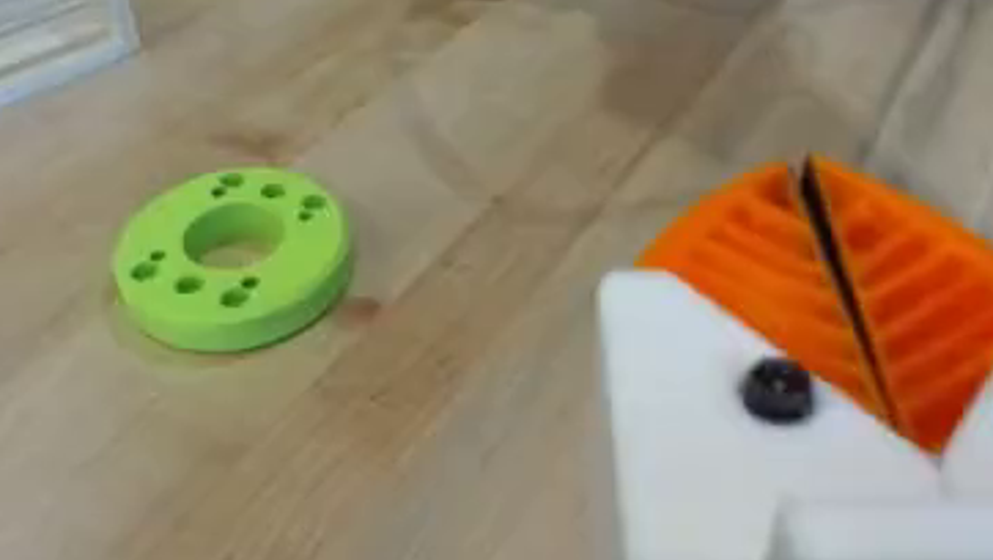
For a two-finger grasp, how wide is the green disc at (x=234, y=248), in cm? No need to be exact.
roughly 9 cm
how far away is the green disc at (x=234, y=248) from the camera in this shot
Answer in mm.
roughly 406 mm
